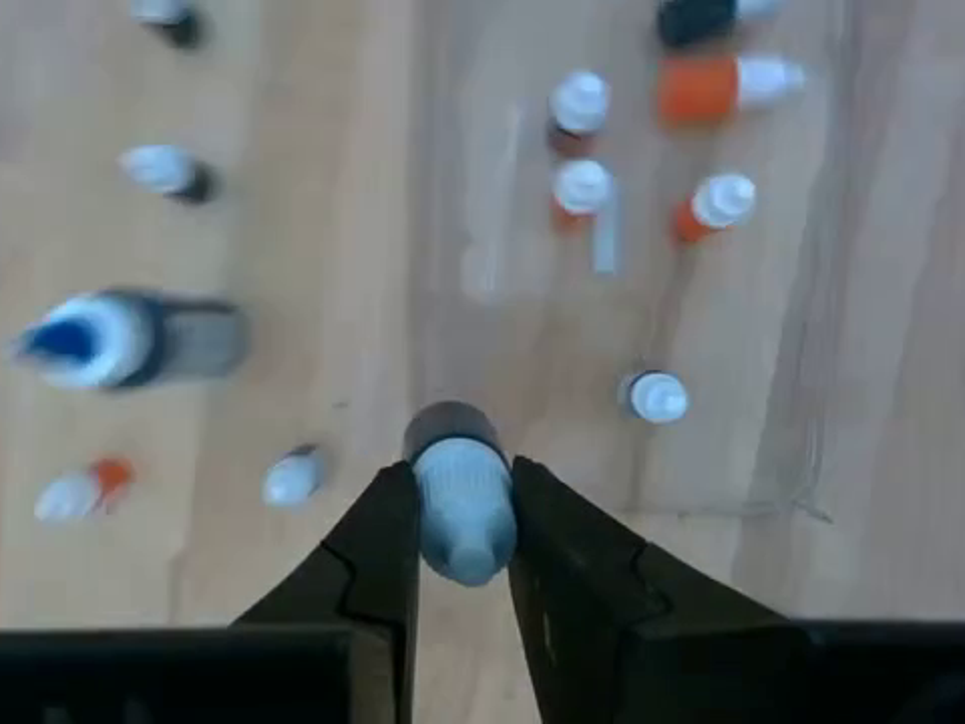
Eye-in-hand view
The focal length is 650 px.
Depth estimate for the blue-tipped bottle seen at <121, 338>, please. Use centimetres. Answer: 19.1
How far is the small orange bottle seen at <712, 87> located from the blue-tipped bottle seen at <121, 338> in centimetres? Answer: 22.5
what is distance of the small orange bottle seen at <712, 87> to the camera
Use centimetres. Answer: 23.9
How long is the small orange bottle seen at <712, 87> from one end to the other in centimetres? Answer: 5.4
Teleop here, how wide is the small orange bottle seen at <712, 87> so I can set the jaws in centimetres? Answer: 2.3
